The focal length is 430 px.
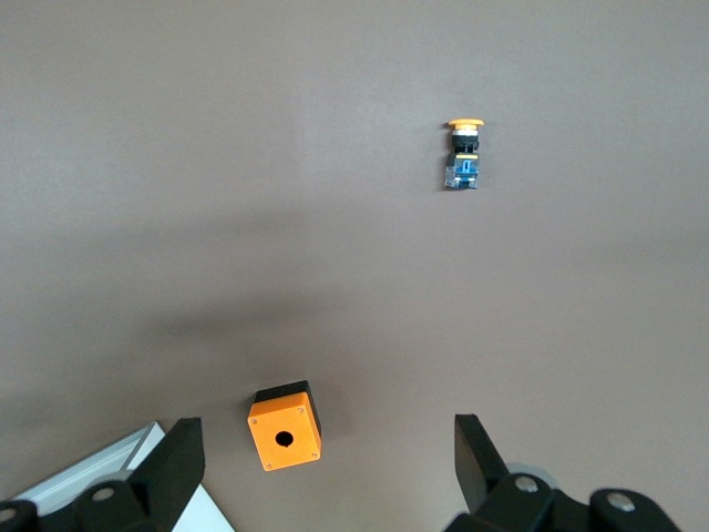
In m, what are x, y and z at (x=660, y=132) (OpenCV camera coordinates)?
(0.371, -0.165, 0.519)

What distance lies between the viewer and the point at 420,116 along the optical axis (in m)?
0.505

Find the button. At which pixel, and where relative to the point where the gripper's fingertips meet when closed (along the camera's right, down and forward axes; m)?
[463, 155], offset (0.132, -0.187, 0.322)

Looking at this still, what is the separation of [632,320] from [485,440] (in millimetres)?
555

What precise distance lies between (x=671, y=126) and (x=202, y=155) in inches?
22.38

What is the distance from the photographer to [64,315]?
1.773 feet

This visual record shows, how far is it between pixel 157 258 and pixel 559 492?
521 millimetres

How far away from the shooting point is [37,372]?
55.6 cm

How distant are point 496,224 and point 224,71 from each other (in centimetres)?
37.1

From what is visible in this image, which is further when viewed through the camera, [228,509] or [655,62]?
[228,509]

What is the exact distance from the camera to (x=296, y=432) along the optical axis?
52.2 cm

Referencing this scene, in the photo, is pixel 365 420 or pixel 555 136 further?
pixel 365 420

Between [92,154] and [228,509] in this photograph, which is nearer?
[92,154]

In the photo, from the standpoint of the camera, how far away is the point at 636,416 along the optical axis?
0.608m

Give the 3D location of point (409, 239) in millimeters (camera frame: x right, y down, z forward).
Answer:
(65, -35, 537)

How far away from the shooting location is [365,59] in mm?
487

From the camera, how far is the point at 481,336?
0.570m

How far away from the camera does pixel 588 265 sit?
55.4 centimetres
